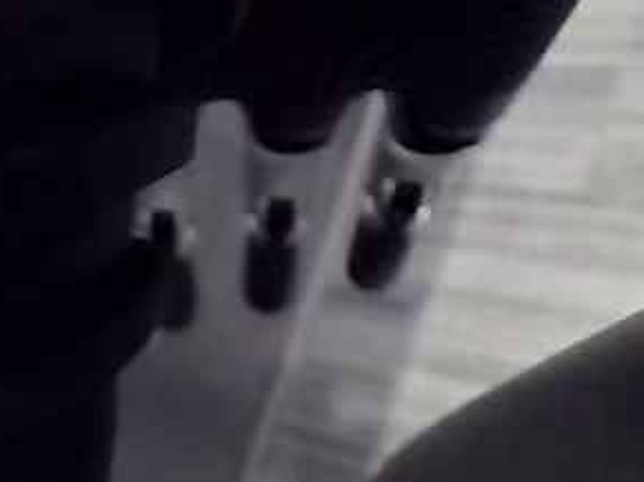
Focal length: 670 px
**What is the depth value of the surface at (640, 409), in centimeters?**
15.0 cm

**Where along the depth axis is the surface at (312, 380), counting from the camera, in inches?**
26.2 in

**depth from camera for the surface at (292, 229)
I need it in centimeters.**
18.1 cm

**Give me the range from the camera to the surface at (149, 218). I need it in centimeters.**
16.8 cm

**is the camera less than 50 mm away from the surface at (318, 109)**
no

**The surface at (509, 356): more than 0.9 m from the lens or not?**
no

